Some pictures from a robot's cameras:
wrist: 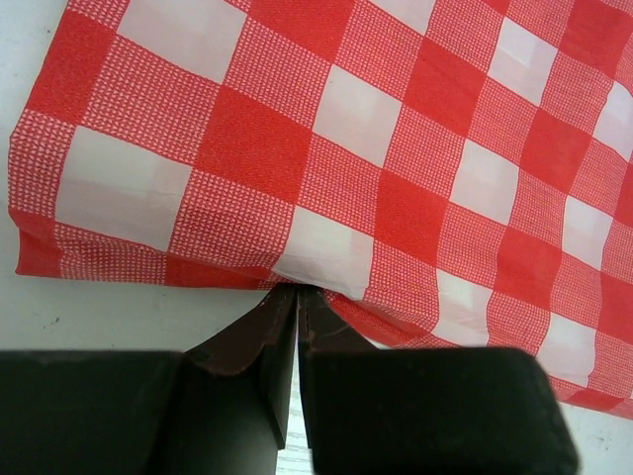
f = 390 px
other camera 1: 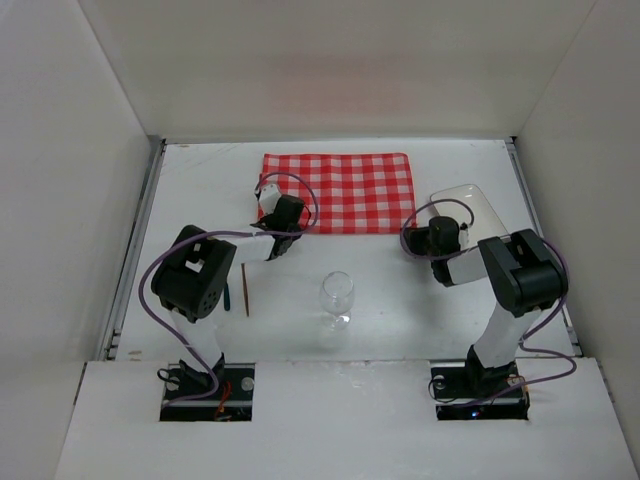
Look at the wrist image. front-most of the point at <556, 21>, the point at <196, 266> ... point at <196, 266>
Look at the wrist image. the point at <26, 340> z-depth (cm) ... 13
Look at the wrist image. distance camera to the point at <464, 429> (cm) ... 3
